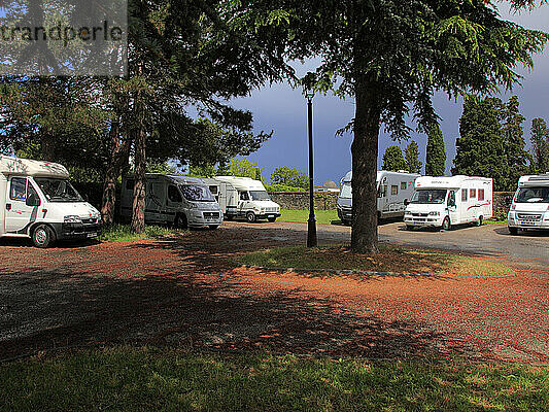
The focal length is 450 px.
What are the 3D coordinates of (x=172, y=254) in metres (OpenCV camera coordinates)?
(-3.08, 1.48, 13.65)

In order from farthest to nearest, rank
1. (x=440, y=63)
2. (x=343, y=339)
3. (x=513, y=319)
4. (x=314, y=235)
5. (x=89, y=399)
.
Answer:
(x=314, y=235) > (x=440, y=63) > (x=513, y=319) > (x=343, y=339) > (x=89, y=399)

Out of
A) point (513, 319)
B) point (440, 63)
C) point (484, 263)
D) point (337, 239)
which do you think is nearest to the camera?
point (513, 319)

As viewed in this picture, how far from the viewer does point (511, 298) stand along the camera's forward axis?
25.9ft

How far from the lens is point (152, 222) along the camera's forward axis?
77.8 feet

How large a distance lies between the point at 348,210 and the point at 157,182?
423 inches

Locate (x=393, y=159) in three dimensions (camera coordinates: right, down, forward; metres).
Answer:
(16.06, -6.29, 60.33)

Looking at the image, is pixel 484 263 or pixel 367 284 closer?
pixel 367 284

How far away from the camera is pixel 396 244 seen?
1667cm

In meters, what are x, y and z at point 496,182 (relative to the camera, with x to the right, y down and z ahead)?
(19.21, -2.00, 38.62)

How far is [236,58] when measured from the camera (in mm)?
12549

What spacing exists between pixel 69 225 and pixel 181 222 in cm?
749

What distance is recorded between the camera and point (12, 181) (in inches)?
596

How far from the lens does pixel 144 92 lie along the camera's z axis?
16087 mm

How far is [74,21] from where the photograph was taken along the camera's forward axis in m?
4.73

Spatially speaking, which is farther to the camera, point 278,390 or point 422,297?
point 422,297

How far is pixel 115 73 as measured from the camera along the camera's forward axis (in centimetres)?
1507

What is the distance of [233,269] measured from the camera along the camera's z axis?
36.1 ft

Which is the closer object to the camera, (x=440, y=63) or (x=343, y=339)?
(x=343, y=339)

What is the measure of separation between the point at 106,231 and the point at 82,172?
389 inches

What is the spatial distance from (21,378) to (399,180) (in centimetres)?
2560

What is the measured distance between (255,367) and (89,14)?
3813 millimetres

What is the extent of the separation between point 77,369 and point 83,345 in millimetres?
858
